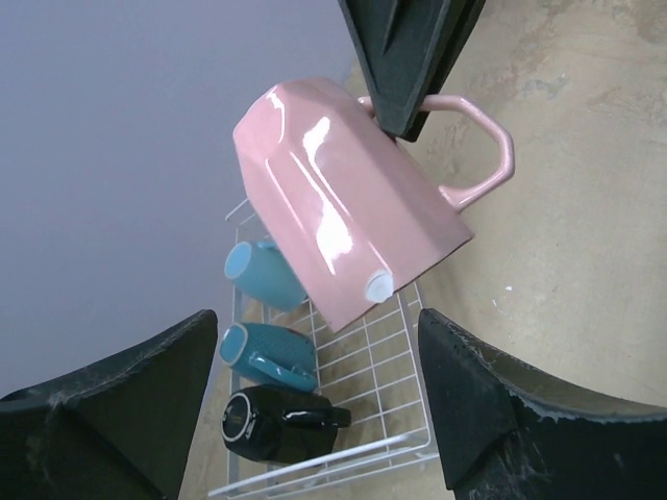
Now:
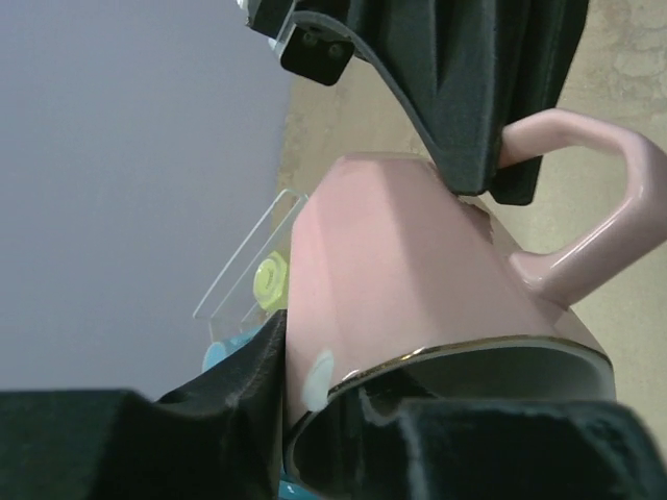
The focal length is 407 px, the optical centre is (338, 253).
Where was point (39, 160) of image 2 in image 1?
[130, 38]
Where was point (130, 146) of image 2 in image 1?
[209, 50]
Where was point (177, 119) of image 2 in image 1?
[256, 38]
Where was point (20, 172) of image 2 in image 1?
[112, 44]
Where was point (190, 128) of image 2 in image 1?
[264, 50]
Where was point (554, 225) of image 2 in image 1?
[565, 218]
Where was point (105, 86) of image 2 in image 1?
out of view
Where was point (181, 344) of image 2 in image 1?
[206, 240]
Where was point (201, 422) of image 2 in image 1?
on the gripper
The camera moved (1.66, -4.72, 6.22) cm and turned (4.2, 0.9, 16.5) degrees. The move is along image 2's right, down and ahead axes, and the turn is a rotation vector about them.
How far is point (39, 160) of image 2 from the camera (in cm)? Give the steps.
Same point in image 1: (130, 38)
Lens distortion: small
With the camera's turn undone = (130, 38) rotated by (-4.2, -0.9, -16.5) degrees = (81, 139)
Shift in x = 81 - 39 = 42 px
Pixels from centre = 81 - 338 = -257 px
Depth = (focal length * move right - pixels from centre * move ahead) / shift = (407 * 1.66 - (-257) * 6.22) / 42 = (675.62 - (-1598.54)) / 42 = 2274.16 / 42 = 54.1 cm
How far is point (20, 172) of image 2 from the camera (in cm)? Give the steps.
Same point in image 1: (112, 44)
Lens distortion: small
With the camera's turn undone = (112, 44) rotated by (-4.2, -0.9, -16.5) degrees = (65, 149)
Shift in x = 65 - 20 = 45 px
Pixels from centre = 65 - 338 = -273 px
Depth = (focal length * move right - pixels from centre * move ahead) / shift = (407 * 1.66 - (-273) * 6.22) / 45 = (675.62 - (-1698.06)) / 45 = 2373.68 / 45 = 52.7 cm
